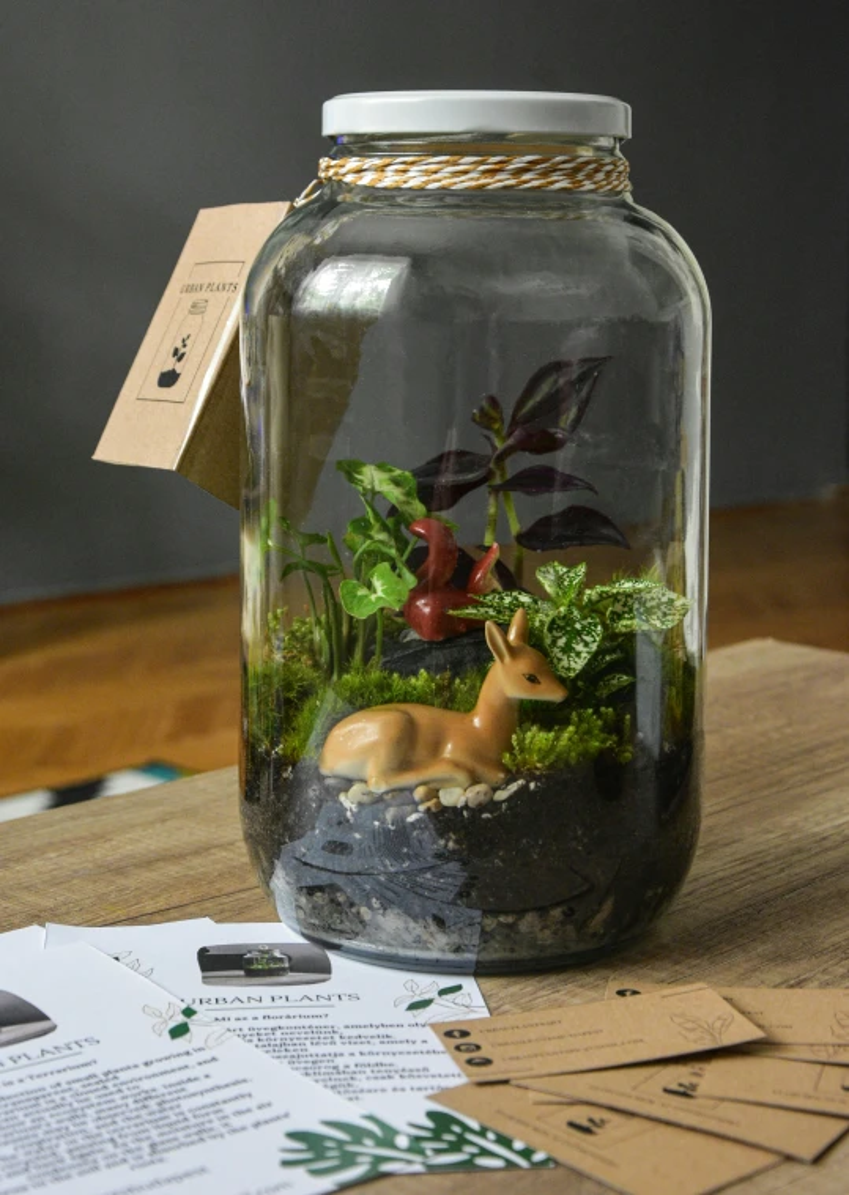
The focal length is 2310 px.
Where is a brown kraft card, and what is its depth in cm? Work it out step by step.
Location: (594, 1035)
Opposite edges: (449, 1050), (745, 1019)
Span in the image = sqrt((745 - 449)^2 + (1050 - 1019)^2) = 298 px
Real span ≈ 9.0 cm
Distance = focal length * real span / span in the image = 2310 * 9.0 / 298 = 69.8 cm
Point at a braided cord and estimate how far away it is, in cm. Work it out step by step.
Location: (476, 173)
Opposite edges: (318, 173), (627, 173)
Span in the image = 627 - 318 = 309 px
Real span ≈ 9.9 cm
Distance = focal length * real span / span in the image = 2310 * 9.9 / 309 = 74.0 cm
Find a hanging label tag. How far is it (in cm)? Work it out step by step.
Location: (192, 358)
Opposite edges: (164, 468), (233, 207)
Span in the image = sqrt((233 - 164)^2 + (468 - 207)^2) = 270 px
Real span ≈ 9.7 cm
Distance = focal length * real span / span in the image = 2310 * 9.7 / 270 = 83.0 cm
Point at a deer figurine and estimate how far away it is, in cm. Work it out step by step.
Location: (444, 732)
Opposite edges: (325, 773), (552, 673)
Span in the image = sqrt((552 - 325)^2 + (773 - 673)^2) = 248 px
Real span ≈ 7.8 cm
Distance = focal length * real span / span in the image = 2310 * 7.8 / 248 = 72.7 cm
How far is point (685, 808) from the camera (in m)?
0.782
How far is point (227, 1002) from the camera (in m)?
0.730
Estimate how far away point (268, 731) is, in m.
0.780
